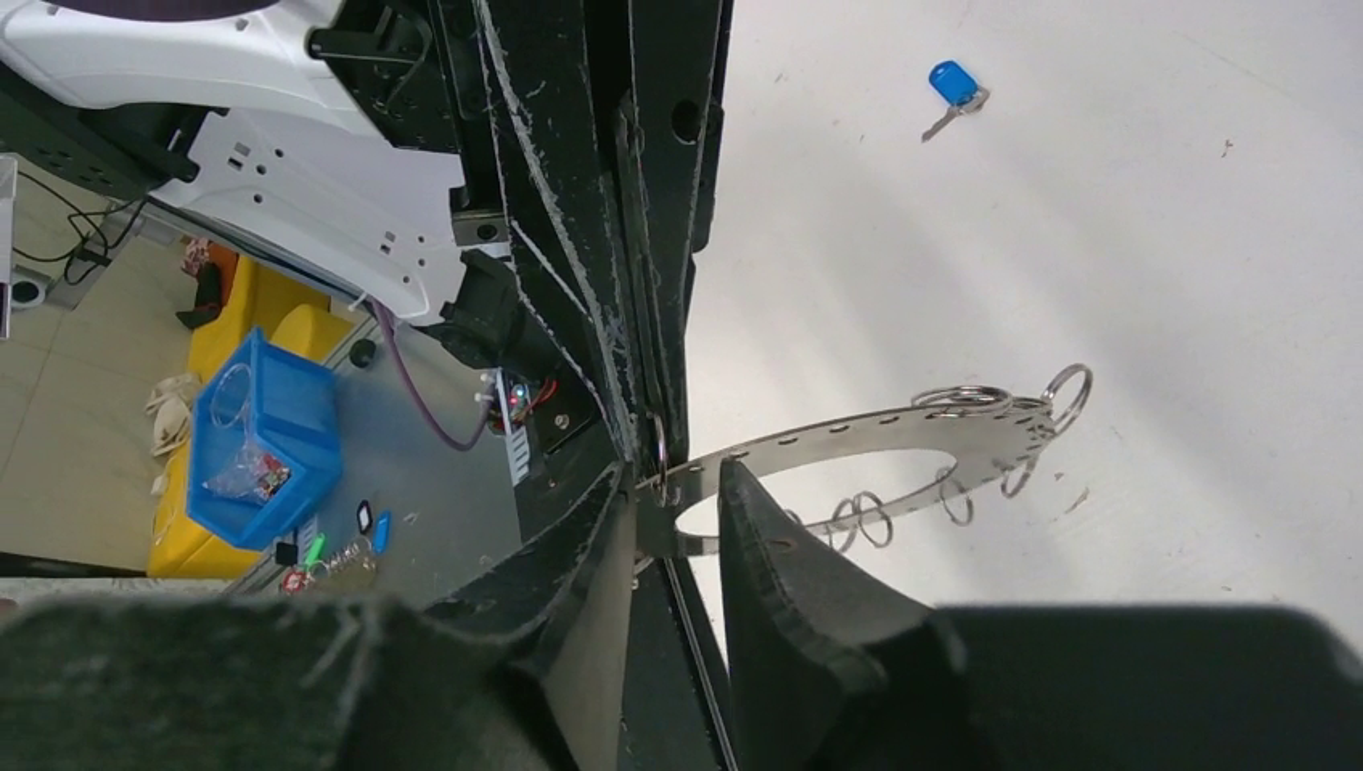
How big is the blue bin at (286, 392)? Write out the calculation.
Actual size ≈ 24.3 cm
Opposite edges: (207, 530), (317, 365)
Apparent size = √((317 - 207)² + (530 - 365)²) = 198 px
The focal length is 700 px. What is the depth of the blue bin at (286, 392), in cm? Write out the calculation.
Depth = focal length · actual size / apparent size = 700 · 24.3 / 198 = 85.9 cm
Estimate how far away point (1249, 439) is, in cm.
32.6
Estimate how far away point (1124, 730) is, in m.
0.03
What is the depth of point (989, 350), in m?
0.42
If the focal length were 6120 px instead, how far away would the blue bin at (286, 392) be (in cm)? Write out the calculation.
Depth = focal length · actual size / apparent size = 6120 · 24.3 / 198 = 751.1 cm
